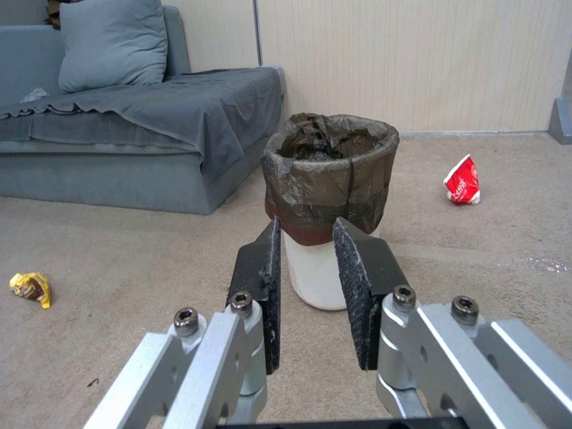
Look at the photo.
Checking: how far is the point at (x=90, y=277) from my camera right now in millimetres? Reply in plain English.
Approximately 728 mm.

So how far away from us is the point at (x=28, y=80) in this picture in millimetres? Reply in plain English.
Depth: 1381 mm.

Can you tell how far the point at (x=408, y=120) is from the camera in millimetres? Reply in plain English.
1415 mm, roughly.

